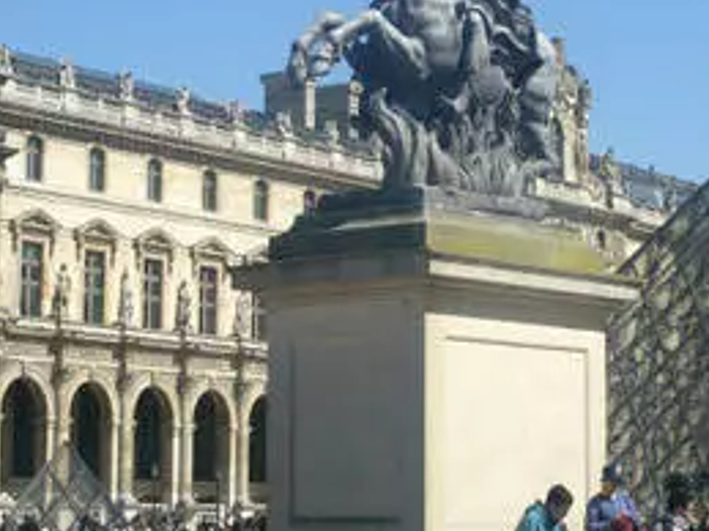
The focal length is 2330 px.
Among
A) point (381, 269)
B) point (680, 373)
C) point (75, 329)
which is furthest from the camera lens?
point (75, 329)

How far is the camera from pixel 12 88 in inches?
2415

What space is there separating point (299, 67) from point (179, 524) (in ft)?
154

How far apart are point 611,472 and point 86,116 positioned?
51880mm

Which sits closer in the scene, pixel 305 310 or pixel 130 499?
pixel 305 310

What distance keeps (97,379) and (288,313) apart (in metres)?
50.4

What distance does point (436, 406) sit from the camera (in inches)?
475

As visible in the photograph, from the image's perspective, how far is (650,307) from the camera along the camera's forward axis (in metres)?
39.4

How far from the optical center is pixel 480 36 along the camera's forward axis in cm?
1290

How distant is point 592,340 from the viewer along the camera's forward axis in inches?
521

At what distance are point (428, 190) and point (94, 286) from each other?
5252 cm

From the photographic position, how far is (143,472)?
216 feet

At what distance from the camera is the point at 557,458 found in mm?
12840

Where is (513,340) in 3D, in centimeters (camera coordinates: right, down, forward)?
(86, 41, 1260)

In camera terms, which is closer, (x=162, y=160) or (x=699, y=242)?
(x=699, y=242)

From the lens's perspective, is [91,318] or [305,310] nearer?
[305,310]

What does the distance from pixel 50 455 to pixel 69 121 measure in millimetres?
9098

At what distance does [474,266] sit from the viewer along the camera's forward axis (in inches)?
483

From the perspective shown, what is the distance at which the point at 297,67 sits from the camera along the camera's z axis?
39.9 feet

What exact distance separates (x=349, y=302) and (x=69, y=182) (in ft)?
169

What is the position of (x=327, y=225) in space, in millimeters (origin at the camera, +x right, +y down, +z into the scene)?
(-149, -217, 12701)

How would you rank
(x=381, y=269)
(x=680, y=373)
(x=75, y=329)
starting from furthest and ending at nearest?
(x=75, y=329), (x=680, y=373), (x=381, y=269)

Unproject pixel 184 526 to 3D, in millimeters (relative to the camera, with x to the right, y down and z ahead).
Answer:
(-4370, 6735, 60557)
